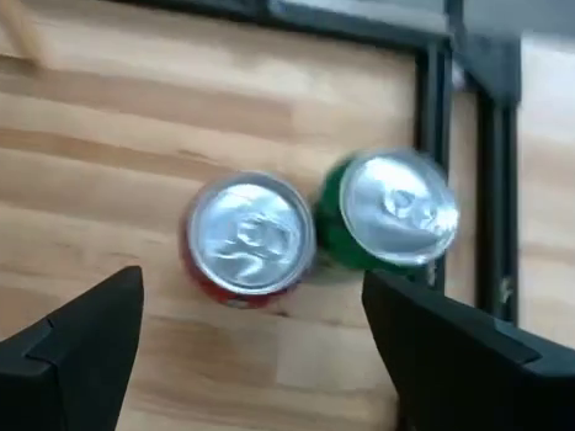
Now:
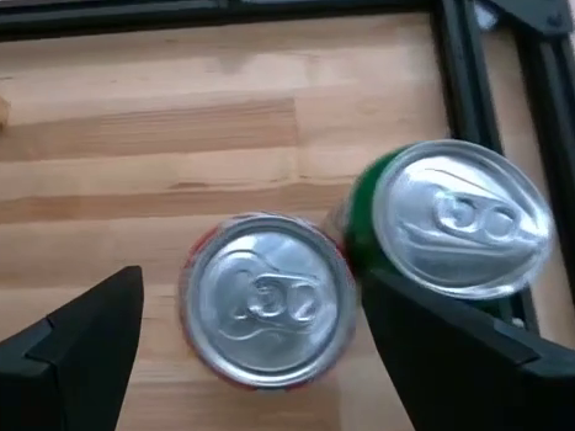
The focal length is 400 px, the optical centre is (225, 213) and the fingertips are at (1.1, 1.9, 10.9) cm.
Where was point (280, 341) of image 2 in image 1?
[257, 265]
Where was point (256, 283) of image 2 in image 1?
[246, 220]
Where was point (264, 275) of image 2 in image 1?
[252, 215]
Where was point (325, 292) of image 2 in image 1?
[294, 237]
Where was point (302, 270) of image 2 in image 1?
[280, 218]
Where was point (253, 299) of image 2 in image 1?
[242, 231]
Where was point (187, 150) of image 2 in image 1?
[196, 125]
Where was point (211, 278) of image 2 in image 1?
[211, 210]
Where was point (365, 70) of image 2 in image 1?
[355, 95]
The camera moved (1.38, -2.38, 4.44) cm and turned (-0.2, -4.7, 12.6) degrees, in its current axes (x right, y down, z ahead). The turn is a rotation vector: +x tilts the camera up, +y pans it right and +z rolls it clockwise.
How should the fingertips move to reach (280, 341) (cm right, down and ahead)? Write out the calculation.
Match in image 1: (257, 265)
Lens distortion: small
Without the rotation = (257, 265) rotated by (0.2, 4.7, -12.6) degrees = (301, 252)
Disparity in y = 252 - 341 = -89 px
Pixels from centre = 252 - 213 = 39 px
Depth = (focal length × move down - pixels from centre × move ahead) / disparity = (400 × (-2.38) - 39 × 4.44) / (-89) = (-952 - 173.16) / (-89) = -1125.16 / (-89) = 12.6 cm
Right of the camera = (x - centre x) × depth / focal length = (280 - 225) × 12.6 / 400 = 1.7 cm
Down from the camera = (y - centre y) × depth / focal length = (341 - 213) × 12.6 / 400 = 4.0 cm
From the fingertips = (right, down, depth) - fingertips = (1.7, 4.0, 12.6) - (1.1, 1.9, 10.9) = (0.6, 2.1, 1.7) cm
Between the fingers? no
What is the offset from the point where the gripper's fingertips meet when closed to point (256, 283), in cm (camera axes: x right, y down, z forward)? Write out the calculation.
Match in image 1: (246, 220)
Lens distortion: small
Without the rotation = (246, 220) rotated by (0.2, 4.7, -12.6) degrees = (280, 210)
Disparity in y = 210 - 283 = -73 px
Pixels from centre = 210 - 213 = -3 px
Depth = (focal length × move down - pixels from centre × move ahead) / disparity = (400 × (-2.38) - (-3) × 4.44) / (-73) = (-952 - (-13.32)) / (-73) = -938.68 / (-73) = 12.9 cm
Right of the camera = (x - centre x) × depth / focal length = (256 - 225) × 12.9 / 400 = 1.0 cm
Down from the camera = (y - centre y) × depth / focal length = (283 - 213) × 12.9 / 400 = 2.3 cm
From the fingertips = (right, down, depth) - fingertips = (1.0, 2.3, 12.9) - (1.1, 1.9, 10.9) = (-0.1, 0.4, 2.0) cm
Between the fingers? no
